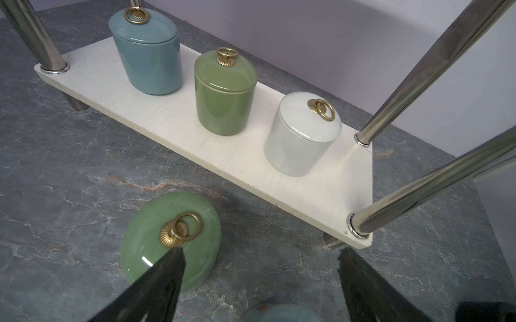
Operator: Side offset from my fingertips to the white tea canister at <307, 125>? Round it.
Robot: 5 centimeters right.
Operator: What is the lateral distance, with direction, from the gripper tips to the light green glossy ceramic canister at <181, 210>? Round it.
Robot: 7 centimeters left.
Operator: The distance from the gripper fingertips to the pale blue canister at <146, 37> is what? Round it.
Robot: About 25 centimeters.
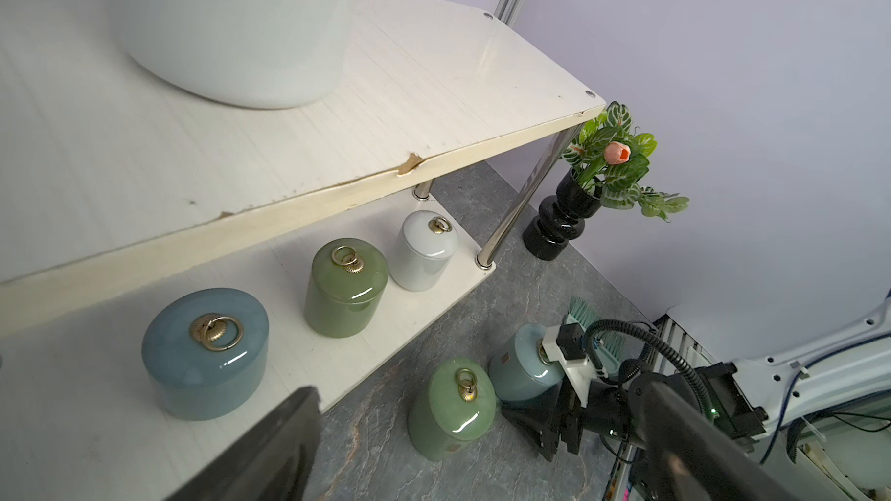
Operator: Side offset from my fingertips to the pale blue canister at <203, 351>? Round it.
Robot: 19 centimeters left.
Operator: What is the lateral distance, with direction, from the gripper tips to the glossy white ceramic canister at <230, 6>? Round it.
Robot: 7 centimeters left.
